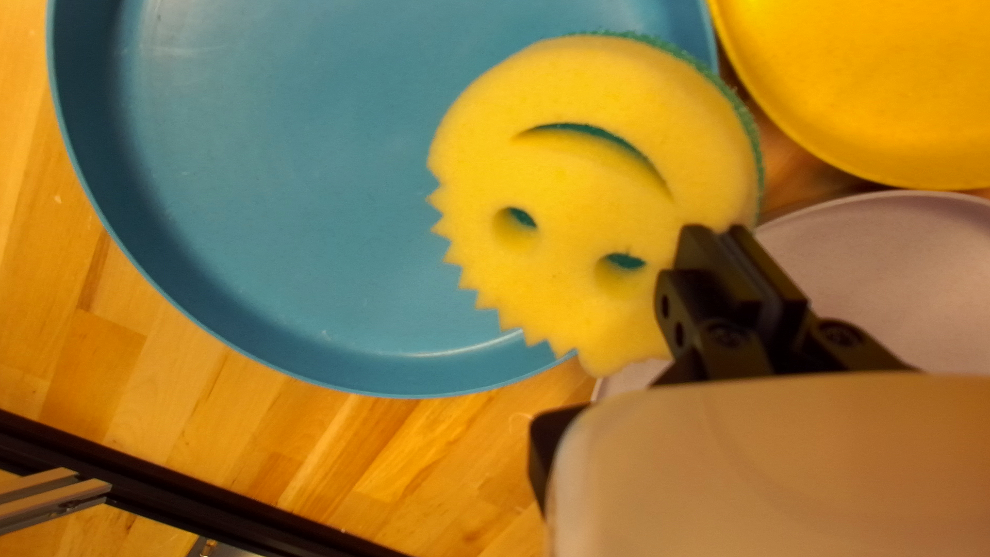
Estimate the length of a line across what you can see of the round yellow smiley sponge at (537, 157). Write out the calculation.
Physical size ≈ 7.4 cm
Edges: (453, 104), (676, 244)
Size in the image = √((676 - 453)² + (244 - 104)²) = 263 px
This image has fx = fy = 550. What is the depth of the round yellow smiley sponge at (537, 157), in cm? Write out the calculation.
Depth = focal length × physical size / size in the image = 550 × 7.4 / 263 = 15.5 cm
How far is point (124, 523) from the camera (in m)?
0.356
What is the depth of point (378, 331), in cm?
28.2
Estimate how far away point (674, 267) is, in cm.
15.5
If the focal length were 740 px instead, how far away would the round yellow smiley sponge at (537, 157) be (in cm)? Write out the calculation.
Depth = focal length × physical size / size in the image = 740 × 7.4 / 263 = 20.8 cm
